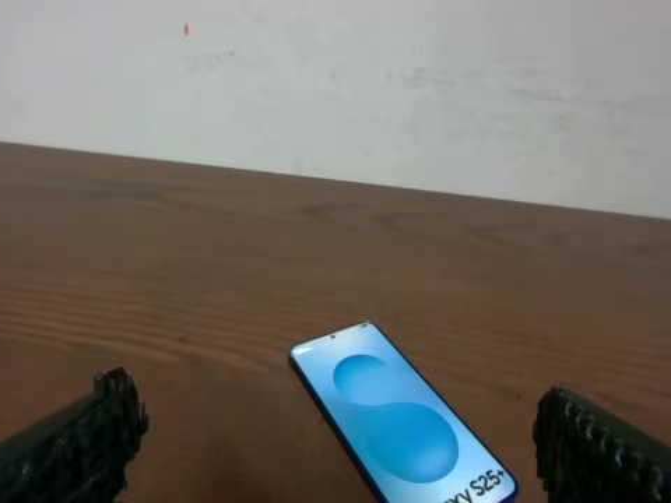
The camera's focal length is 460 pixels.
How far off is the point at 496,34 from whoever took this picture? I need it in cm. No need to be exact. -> 52 cm
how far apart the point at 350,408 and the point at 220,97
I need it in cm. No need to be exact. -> 44 cm
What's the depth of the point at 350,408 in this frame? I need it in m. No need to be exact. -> 0.29 m
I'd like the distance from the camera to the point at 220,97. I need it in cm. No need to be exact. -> 57 cm
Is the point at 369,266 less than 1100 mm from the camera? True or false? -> true
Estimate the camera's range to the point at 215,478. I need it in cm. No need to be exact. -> 25 cm
